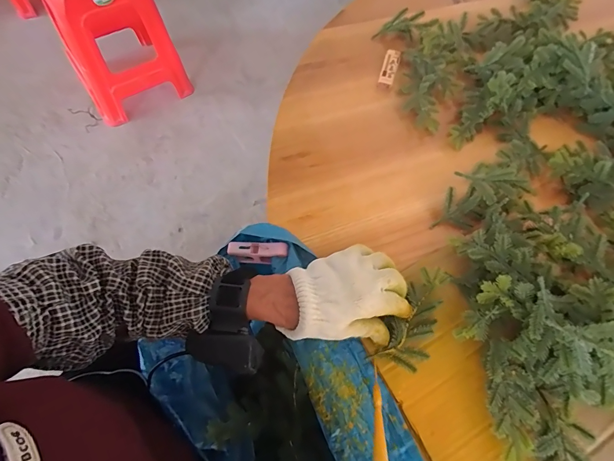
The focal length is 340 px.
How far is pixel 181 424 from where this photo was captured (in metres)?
0.439

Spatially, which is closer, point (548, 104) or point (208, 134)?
point (548, 104)

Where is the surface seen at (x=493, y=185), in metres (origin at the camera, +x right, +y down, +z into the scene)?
(0.224, -0.054, 0.413)

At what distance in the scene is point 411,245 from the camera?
0.418 m

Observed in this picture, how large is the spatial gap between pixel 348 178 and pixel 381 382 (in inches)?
9.67

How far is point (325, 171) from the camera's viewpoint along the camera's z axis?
45.5cm

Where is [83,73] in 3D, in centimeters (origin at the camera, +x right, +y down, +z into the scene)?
(-77.2, -54.4, 119.1)

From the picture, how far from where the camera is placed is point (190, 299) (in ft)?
1.059

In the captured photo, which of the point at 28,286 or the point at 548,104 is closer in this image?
the point at 28,286

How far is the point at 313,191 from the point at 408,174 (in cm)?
13.0

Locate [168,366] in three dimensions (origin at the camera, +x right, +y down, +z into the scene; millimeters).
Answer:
(-191, 187, 474)

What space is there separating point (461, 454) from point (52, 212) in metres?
1.390

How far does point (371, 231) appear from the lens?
1.385 ft

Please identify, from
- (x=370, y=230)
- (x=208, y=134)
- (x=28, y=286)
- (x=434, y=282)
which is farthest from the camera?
(x=208, y=134)

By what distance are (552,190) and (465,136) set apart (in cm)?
14.4

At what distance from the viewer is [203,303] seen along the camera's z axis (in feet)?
1.054

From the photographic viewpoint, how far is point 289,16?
1733 millimetres

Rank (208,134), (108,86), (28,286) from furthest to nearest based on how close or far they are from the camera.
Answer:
(208,134), (108,86), (28,286)

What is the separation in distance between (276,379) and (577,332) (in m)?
0.351

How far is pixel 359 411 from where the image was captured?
1.088 feet

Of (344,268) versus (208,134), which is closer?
(344,268)

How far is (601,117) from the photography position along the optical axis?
48.5 centimetres

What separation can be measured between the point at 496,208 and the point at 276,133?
29.3 centimetres
